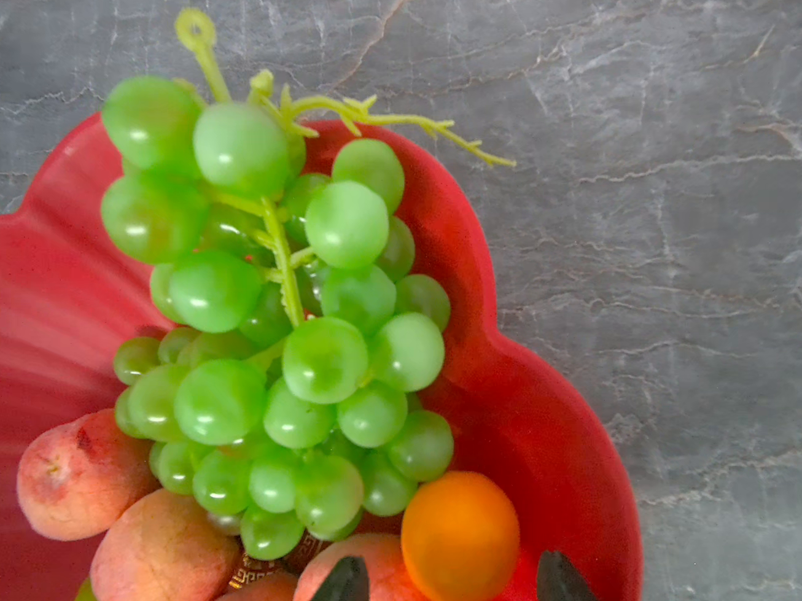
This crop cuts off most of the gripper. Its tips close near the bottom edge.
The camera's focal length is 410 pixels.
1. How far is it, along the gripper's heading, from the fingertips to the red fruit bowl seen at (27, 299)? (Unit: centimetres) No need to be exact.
About 8 centimetres, forward only.
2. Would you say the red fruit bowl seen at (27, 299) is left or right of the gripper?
Left, no doubt.
